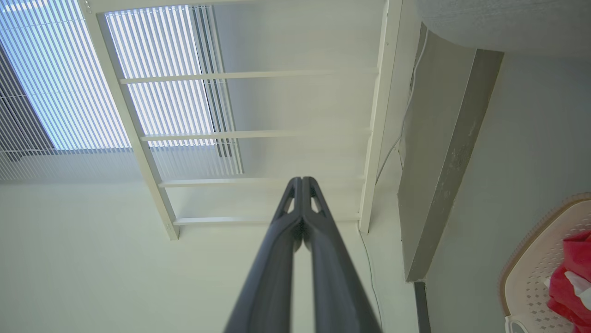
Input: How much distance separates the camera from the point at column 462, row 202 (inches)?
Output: 26.4 inches
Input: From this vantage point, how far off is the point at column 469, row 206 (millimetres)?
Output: 642 millimetres
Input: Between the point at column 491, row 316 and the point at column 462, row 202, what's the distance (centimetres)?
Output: 30.4 centimetres
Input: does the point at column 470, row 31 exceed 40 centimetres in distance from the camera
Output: No
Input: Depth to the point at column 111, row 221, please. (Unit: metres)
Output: 1.022 metres
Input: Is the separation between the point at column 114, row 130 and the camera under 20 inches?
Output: No
